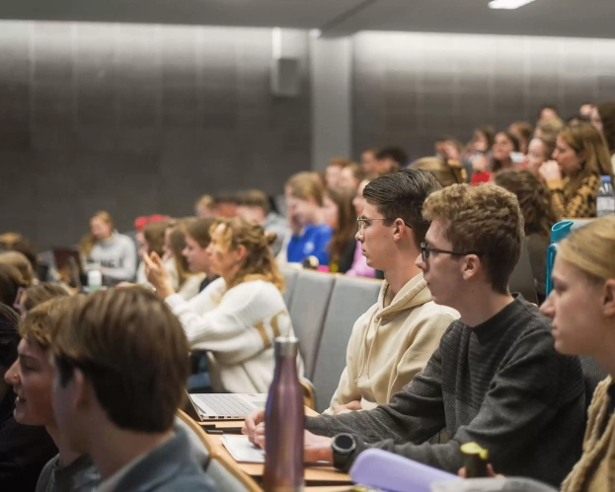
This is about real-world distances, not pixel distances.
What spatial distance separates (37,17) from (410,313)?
27.5 feet

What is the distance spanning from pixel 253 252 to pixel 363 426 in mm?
2059

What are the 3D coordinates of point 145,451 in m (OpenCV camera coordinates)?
(-0.25, 0.31, 1.43)

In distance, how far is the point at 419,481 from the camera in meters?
1.60

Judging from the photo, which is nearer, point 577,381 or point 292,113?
point 577,381

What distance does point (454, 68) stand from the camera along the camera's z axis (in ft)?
37.2

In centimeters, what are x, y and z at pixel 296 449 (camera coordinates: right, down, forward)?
(-2, 36, 165)

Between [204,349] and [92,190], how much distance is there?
7.46m

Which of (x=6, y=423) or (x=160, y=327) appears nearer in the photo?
(x=160, y=327)

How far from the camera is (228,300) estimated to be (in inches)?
165

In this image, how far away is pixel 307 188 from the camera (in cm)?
688

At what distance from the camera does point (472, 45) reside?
11305mm

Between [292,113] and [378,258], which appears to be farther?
[292,113]

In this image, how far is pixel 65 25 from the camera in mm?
10875

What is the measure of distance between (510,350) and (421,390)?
0.39 m

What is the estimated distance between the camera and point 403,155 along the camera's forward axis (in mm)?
8430

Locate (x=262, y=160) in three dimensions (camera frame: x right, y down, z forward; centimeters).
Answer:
(-56, -107, 1159)

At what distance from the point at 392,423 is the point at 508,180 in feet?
6.32

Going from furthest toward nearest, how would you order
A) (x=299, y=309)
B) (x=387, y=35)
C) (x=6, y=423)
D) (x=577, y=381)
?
(x=387, y=35) > (x=299, y=309) > (x=6, y=423) > (x=577, y=381)

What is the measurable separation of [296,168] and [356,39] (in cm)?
173

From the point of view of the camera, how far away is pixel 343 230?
5.88m

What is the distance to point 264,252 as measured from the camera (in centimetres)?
434

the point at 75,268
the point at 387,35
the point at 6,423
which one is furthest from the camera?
the point at 387,35
